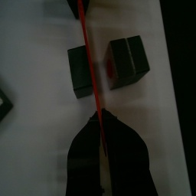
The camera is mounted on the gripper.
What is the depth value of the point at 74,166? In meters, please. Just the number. 0.070
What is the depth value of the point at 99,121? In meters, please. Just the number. 0.115
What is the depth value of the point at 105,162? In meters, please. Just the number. 0.147
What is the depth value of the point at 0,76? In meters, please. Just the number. 0.153
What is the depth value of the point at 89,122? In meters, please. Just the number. 0.109
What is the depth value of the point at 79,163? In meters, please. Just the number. 0.071
